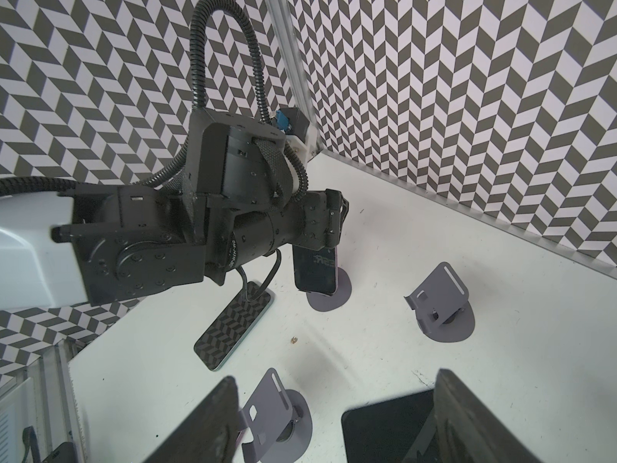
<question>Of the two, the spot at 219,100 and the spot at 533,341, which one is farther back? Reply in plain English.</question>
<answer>Looks like the spot at 219,100.</answer>
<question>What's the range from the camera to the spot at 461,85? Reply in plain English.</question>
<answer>Maybe 0.383m.</answer>
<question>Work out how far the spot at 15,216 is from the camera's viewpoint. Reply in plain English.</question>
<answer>Maybe 0.153m.</answer>
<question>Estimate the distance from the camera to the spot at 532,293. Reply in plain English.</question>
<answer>It's roughly 0.383m from the lens.</answer>
